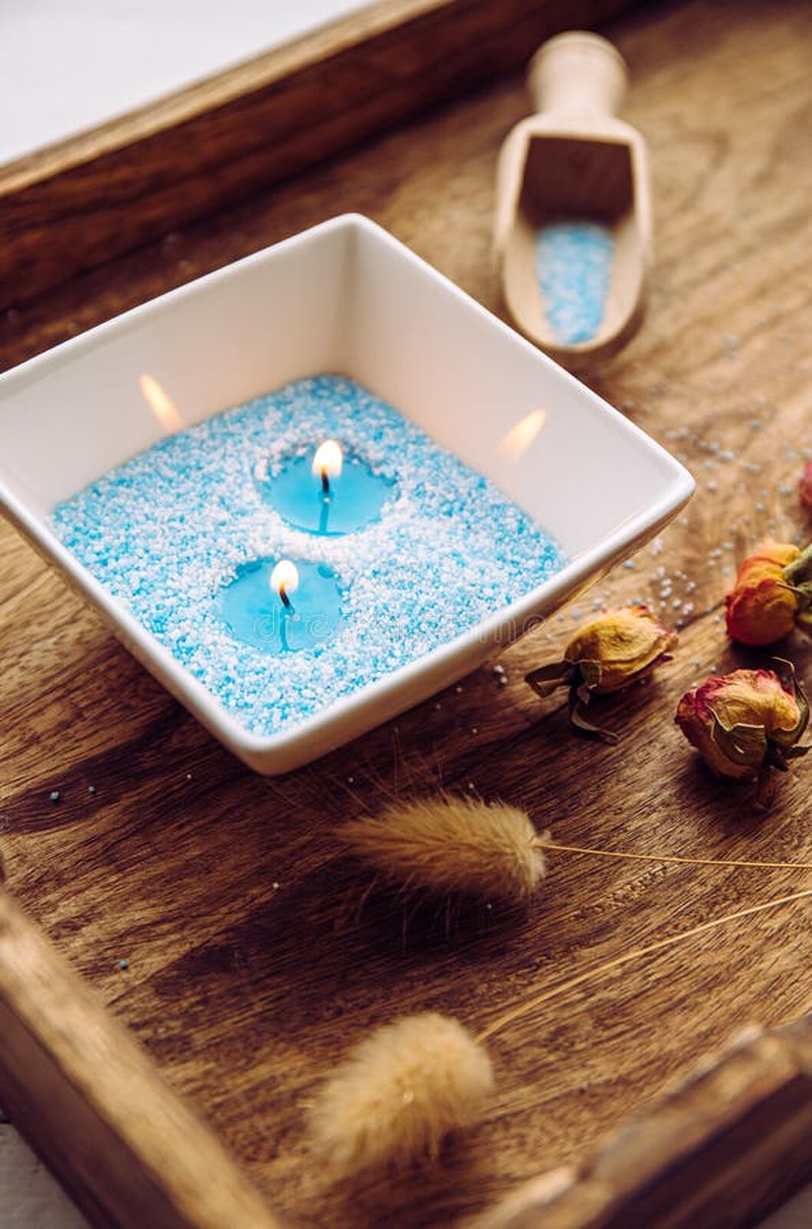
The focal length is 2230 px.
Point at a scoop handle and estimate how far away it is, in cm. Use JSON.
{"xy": [577, 75], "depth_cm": 60.1}
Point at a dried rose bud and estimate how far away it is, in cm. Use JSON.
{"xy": [606, 660], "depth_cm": 49.2}
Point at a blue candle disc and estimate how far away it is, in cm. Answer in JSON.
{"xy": [332, 505], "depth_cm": 51.9}
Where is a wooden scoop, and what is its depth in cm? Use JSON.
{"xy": [573, 190], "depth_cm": 59.4}
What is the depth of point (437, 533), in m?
0.512
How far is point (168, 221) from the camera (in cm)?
57.6
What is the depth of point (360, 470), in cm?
52.8
